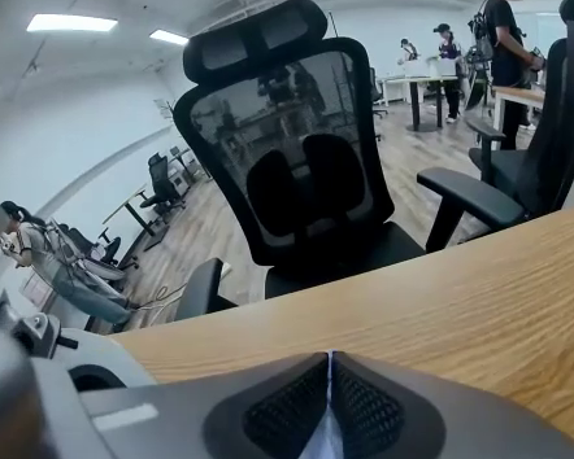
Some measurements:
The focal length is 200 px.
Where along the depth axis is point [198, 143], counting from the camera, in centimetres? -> 52.7
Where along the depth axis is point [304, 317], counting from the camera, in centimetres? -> 14.0
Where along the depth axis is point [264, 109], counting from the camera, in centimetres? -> 49.7
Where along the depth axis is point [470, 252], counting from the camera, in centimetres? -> 11.5
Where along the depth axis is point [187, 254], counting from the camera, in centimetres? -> 207.2
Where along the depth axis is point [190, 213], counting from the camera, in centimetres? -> 305.7
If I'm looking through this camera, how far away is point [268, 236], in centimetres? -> 62.4
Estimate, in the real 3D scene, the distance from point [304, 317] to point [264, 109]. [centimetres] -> 52.8
